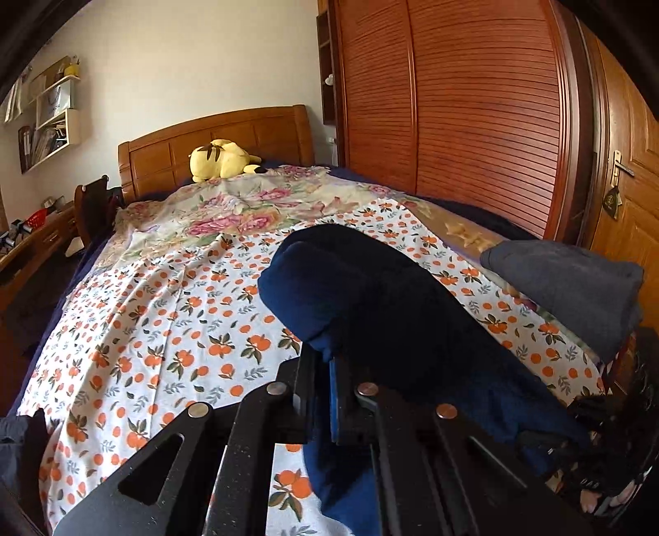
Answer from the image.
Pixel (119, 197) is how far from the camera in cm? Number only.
122.0
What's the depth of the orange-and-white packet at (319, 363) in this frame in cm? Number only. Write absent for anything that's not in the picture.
absent
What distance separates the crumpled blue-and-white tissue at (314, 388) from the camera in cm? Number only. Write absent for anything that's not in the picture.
absent
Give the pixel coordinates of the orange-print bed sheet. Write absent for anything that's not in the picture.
(165, 330)
